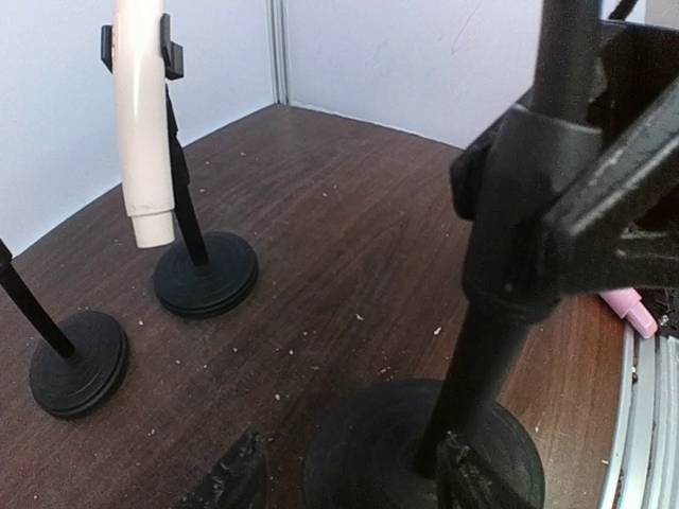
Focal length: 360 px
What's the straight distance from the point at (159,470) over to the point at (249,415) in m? 0.082 m
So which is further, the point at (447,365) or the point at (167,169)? the point at (447,365)
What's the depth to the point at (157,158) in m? 0.183 m
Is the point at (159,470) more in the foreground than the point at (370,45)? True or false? true
